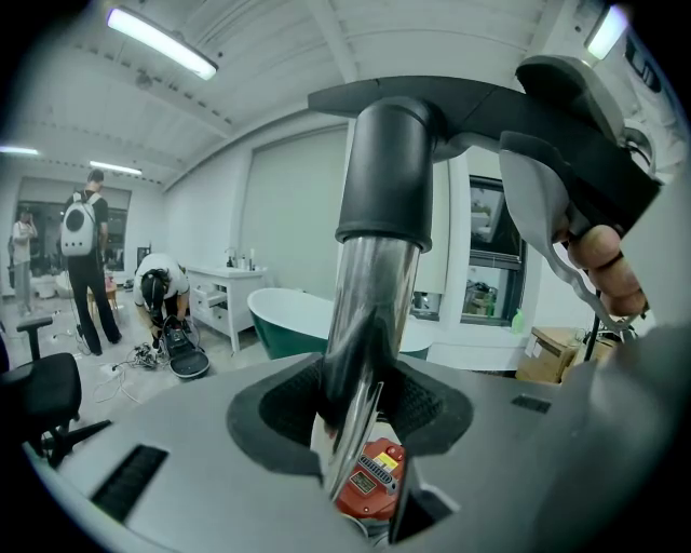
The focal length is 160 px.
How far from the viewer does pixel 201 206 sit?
6.919ft

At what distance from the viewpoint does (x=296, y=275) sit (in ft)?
5.812

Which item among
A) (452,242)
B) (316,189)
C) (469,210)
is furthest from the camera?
(316,189)

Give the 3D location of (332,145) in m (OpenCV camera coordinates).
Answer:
(-0.187, -1.482, 1.598)

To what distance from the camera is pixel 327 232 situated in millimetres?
1649

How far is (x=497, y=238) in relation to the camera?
4.074ft

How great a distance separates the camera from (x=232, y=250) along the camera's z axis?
177.5 cm

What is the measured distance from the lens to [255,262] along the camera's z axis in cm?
193.3

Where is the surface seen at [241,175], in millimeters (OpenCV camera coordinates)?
(-1510, -1387, 1863)

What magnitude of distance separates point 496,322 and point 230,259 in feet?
9.889

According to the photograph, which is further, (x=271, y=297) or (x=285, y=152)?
(x=285, y=152)

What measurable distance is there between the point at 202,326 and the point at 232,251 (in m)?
1.064

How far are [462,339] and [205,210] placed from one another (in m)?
3.769

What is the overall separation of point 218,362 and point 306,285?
113.4 cm

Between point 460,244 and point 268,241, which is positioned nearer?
point 460,244

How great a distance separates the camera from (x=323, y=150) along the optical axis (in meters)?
1.630

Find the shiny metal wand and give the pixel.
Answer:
(366,302)

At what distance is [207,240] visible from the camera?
2037mm
